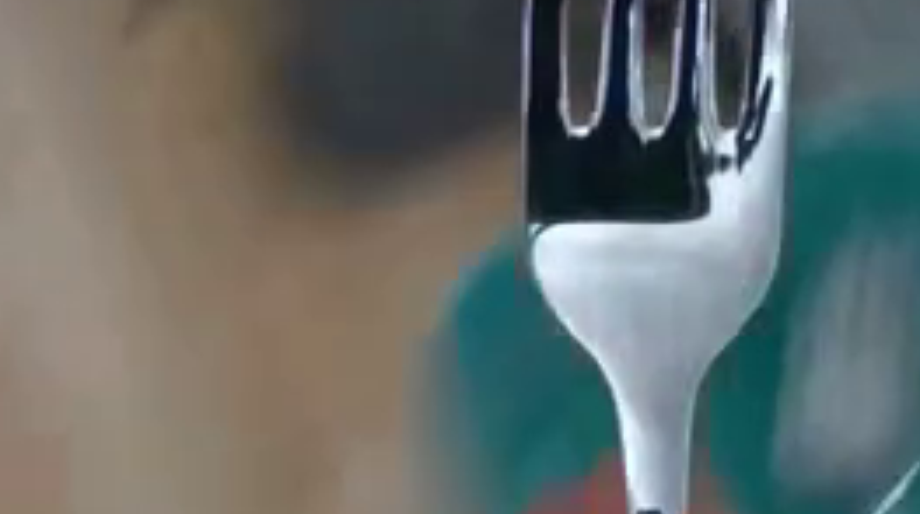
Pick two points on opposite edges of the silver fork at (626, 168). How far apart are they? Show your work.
Actual span ≈ 2.6 cm
Opposite edges: (524, 165), (780, 174)
Span in pixels = sqrt((780 - 524)^2 + (174 - 165)^2) = 256 px
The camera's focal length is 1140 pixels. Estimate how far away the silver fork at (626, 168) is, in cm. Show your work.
Depth = focal length * actual span / span in pixels = 1140 * 2.6 / 256 = 11.6 cm
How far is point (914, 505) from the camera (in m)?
0.272
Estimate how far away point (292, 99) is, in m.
0.308
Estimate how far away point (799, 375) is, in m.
0.280
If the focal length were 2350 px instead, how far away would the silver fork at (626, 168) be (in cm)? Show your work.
Depth = focal length * actual span / span in pixels = 2350 * 2.6 / 256 = 23.9 cm
